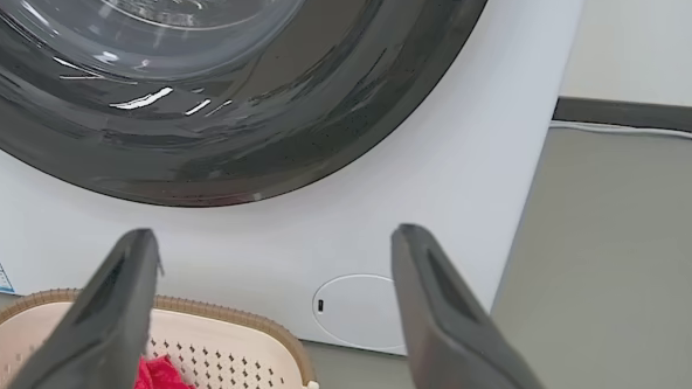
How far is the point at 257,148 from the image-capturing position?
0.45m

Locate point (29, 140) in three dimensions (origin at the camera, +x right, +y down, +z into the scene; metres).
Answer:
(-0.273, -0.047, 0.465)

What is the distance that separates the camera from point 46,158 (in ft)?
1.56

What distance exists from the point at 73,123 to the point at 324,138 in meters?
0.21

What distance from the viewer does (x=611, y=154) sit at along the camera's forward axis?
108.5 cm

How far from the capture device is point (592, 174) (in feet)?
3.40

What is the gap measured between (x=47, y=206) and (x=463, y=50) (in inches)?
17.01

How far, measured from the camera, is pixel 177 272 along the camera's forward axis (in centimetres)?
60.6

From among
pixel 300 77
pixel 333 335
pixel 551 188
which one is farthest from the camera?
pixel 551 188

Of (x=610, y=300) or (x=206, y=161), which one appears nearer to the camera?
(x=206, y=161)

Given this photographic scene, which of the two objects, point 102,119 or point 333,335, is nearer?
point 102,119

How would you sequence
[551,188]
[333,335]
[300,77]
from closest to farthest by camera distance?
[300,77], [333,335], [551,188]

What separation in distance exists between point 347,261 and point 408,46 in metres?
0.25

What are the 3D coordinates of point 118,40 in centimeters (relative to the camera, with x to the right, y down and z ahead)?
(-18.6, -12.7, 44.9)

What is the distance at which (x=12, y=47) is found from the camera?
439 mm

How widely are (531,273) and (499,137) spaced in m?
0.40

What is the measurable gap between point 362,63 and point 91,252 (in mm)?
383

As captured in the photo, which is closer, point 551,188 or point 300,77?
point 300,77

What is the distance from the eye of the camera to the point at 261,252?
57.9 centimetres

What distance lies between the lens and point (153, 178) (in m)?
0.47

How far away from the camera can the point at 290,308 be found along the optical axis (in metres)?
0.63

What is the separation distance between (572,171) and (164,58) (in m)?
0.79

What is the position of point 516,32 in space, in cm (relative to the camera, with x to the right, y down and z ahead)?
(11.7, -11.3, 41.7)
